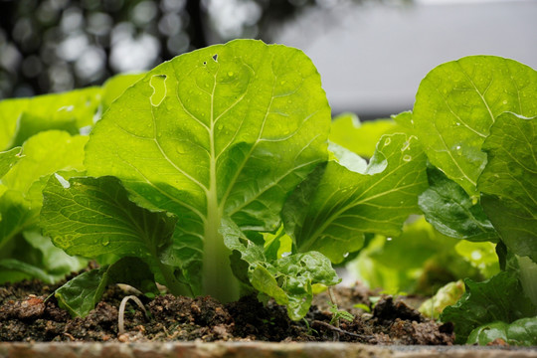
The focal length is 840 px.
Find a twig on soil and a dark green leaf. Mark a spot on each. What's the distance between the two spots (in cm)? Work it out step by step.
Twig on soil: at (339, 329), depth ≈ 53.0 cm
Dark green leaf: at (98, 282), depth ≈ 55.7 cm
Difference in the image plane ≈ 16.0 cm
Depth difference = 55.7 - 53.0 = 2.7 cm
Straight-line distance = √(difference in the image plane² + depth difference²) = √(16.0² + 2.7²) = 16.2 cm
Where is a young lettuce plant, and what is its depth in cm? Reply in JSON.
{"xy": [229, 180], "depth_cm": 55.8}
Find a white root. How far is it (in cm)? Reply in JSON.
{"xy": [123, 312], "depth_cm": 52.7}
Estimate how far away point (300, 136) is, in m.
0.550
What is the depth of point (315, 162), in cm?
56.1
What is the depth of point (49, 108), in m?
0.750
